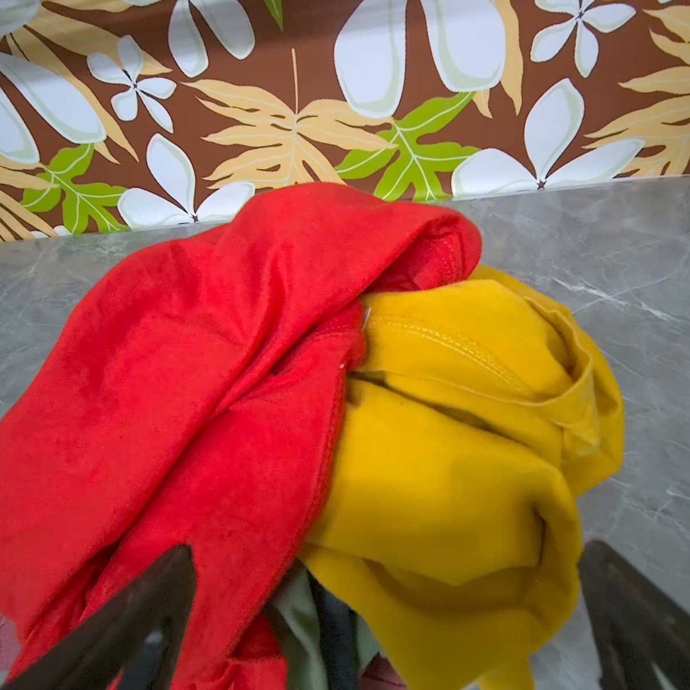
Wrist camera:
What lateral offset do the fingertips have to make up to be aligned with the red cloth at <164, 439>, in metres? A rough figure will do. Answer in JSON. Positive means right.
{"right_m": -0.08}
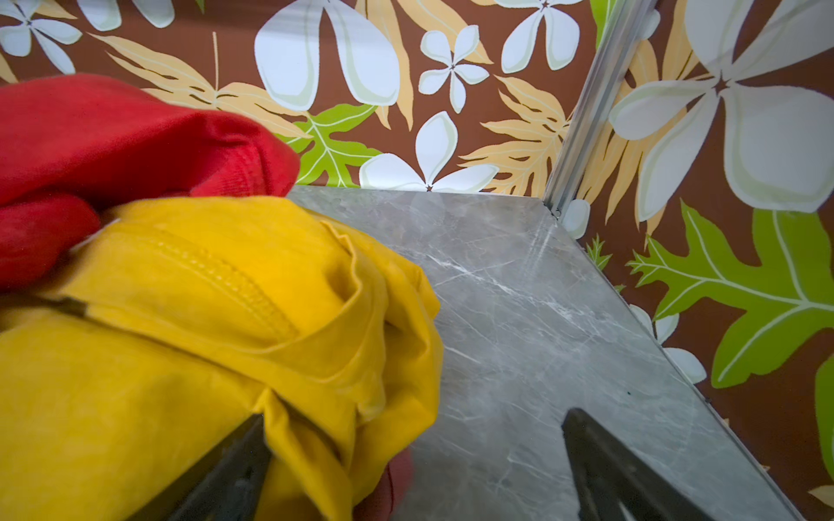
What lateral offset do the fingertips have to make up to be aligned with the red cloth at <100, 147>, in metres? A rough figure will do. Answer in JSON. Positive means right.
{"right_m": -0.09}
